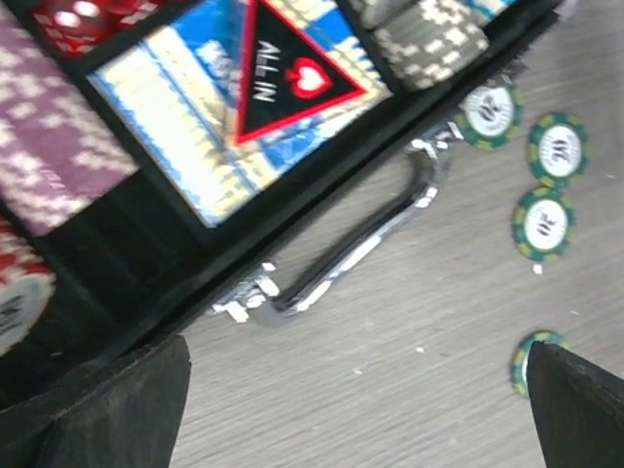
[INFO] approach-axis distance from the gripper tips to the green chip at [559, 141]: 17.1 cm
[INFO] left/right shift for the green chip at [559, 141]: Right: 10.6 cm
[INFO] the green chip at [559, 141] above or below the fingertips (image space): Above
